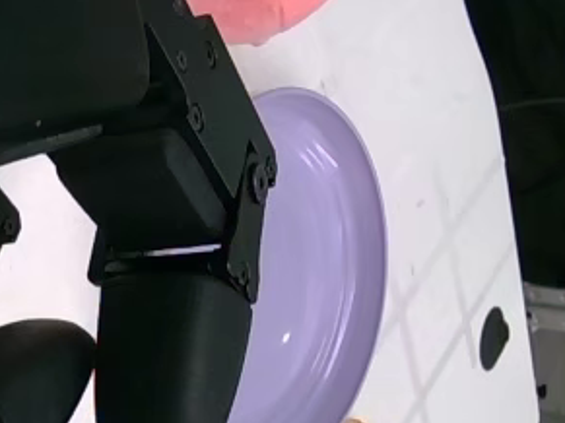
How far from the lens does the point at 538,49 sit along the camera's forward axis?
91.2 cm

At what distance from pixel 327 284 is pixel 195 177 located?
0.346 meters

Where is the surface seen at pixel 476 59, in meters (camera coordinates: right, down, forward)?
(0.146, -0.115, 0.641)

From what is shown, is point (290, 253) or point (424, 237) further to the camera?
point (424, 237)

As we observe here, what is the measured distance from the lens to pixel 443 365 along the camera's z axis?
0.640 m

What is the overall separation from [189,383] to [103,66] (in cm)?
5.1

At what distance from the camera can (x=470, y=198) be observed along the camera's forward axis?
2.148 ft

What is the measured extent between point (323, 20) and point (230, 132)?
1.099 feet

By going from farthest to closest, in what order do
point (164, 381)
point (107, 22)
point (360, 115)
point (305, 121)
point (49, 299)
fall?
point (360, 115) > point (305, 121) > point (49, 299) > point (164, 381) > point (107, 22)

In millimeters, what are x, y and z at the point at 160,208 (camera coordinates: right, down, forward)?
(-20, 0, 126)

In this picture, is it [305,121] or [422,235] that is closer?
[305,121]

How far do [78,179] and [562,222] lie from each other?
3.216 feet

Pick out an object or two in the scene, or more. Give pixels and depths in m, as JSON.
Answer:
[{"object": "plate", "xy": [319, 297], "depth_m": 0.461}]

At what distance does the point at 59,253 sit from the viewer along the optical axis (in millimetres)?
302

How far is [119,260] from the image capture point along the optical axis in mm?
132

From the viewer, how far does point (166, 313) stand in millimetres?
121

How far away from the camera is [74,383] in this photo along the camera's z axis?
11.8 centimetres

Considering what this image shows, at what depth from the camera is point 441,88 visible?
0.595 metres
